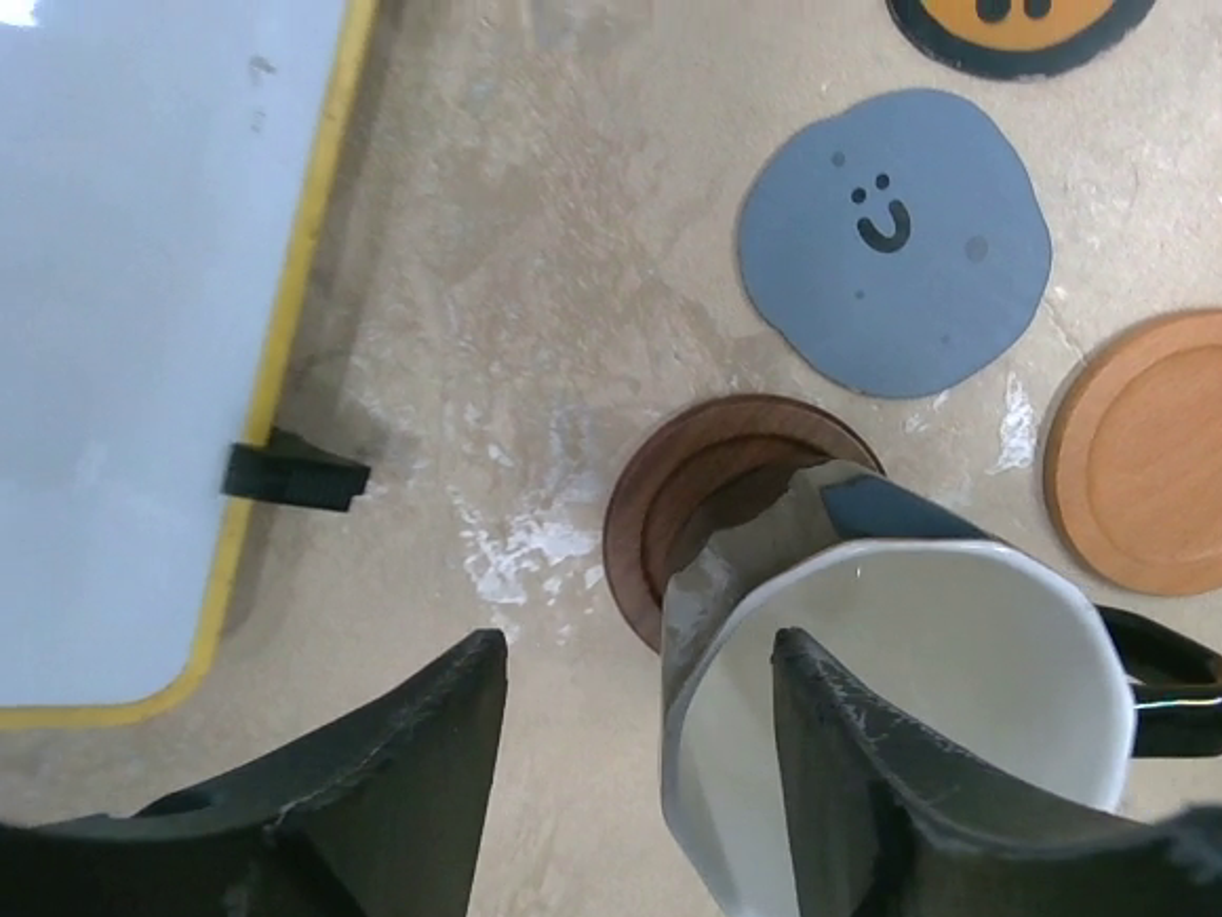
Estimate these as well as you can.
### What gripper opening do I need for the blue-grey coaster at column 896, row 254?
8.4 centimeters

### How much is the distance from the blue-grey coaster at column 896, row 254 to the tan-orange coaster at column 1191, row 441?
11.0 centimeters

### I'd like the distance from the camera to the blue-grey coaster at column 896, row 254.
23.4 centimeters

